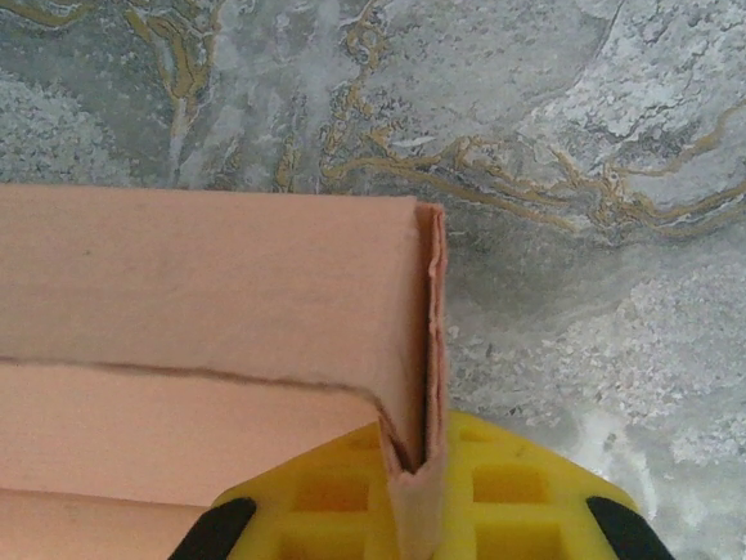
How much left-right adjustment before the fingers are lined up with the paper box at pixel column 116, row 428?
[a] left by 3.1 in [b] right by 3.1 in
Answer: a
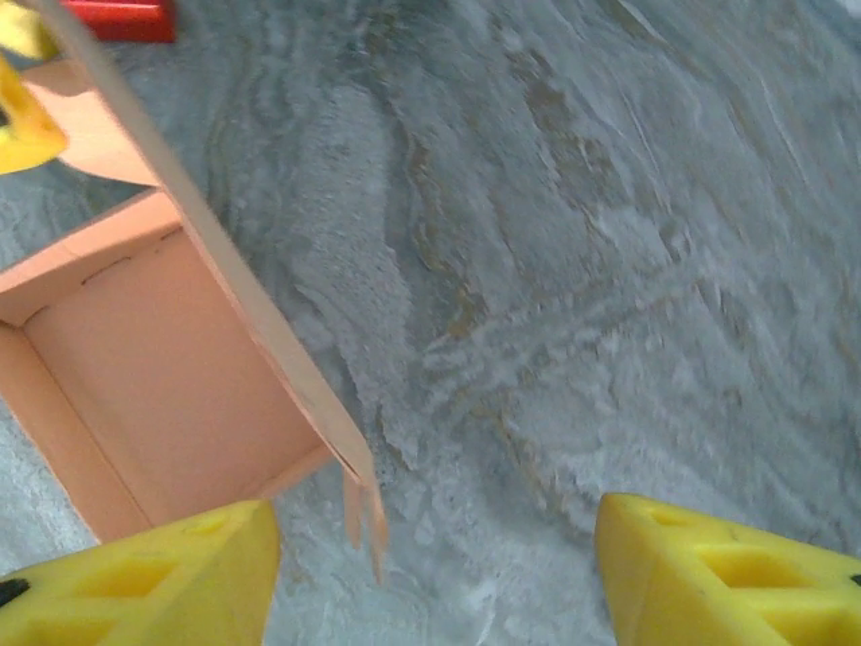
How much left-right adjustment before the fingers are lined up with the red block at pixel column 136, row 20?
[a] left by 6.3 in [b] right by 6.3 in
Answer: a
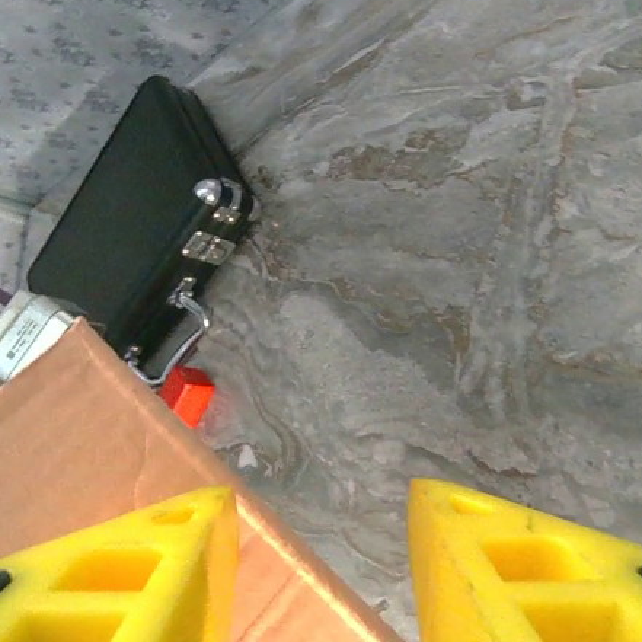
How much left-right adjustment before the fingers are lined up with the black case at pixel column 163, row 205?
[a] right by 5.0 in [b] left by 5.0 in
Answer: b
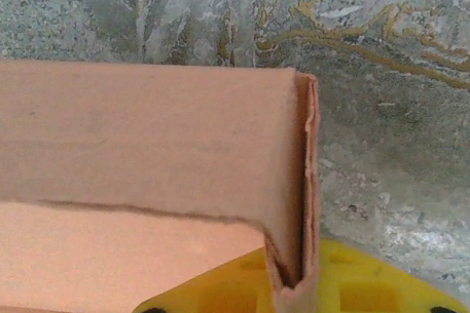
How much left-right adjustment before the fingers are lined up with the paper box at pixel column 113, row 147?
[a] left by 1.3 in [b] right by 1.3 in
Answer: a
